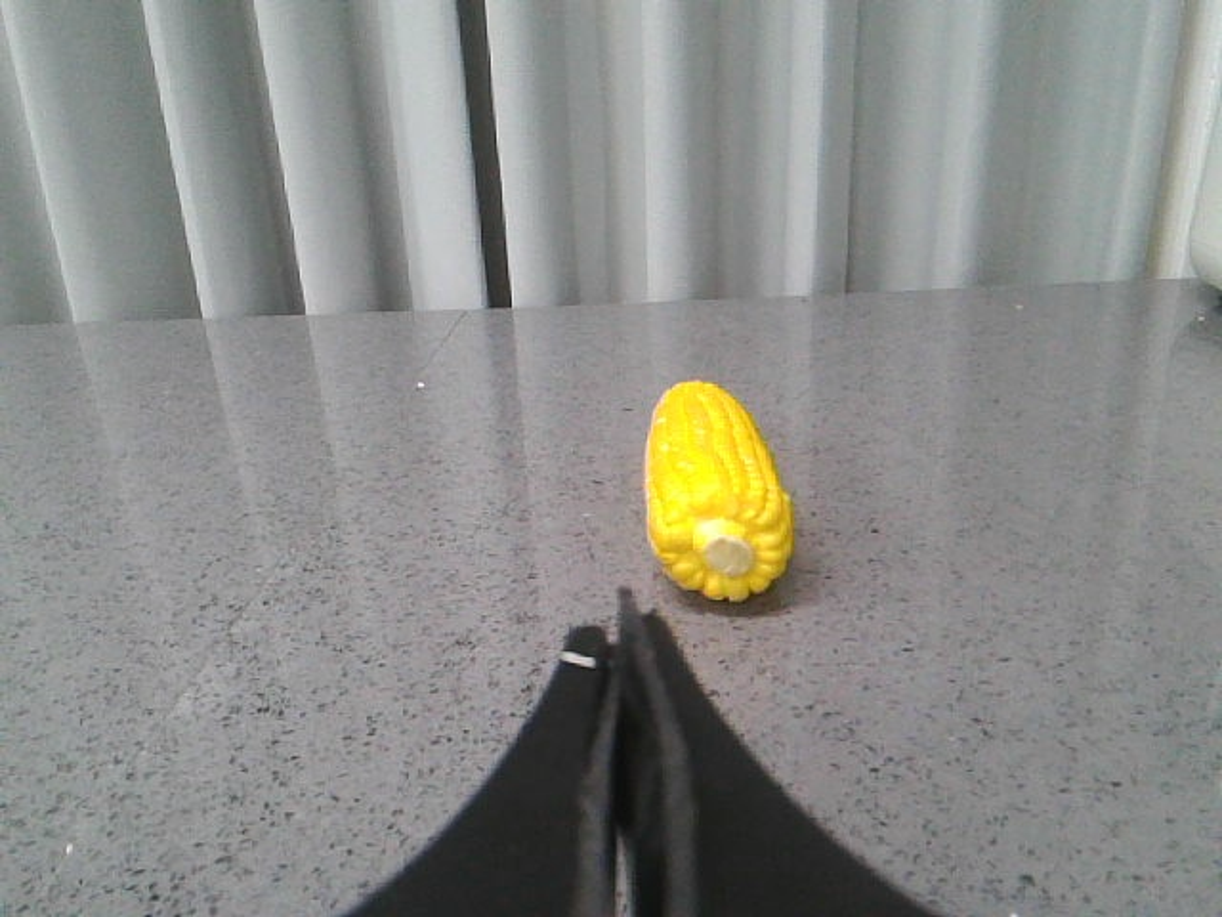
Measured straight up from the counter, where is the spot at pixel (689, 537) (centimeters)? 3.0 cm.
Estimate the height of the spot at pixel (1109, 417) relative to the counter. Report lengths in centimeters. 0.0 cm.
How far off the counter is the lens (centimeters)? 17.4 cm.
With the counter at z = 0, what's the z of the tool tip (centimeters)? 10.2 cm.
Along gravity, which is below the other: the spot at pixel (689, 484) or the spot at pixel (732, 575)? The spot at pixel (732, 575).
